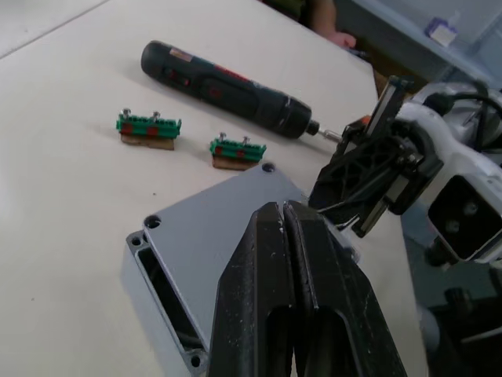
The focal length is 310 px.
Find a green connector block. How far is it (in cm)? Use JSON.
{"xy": [227, 148], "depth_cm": 26.2}
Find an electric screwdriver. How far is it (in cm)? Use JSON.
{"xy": [185, 72], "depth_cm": 28.3}
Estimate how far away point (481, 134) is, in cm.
22.5
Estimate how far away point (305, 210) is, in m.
0.086
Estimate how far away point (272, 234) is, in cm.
7.2
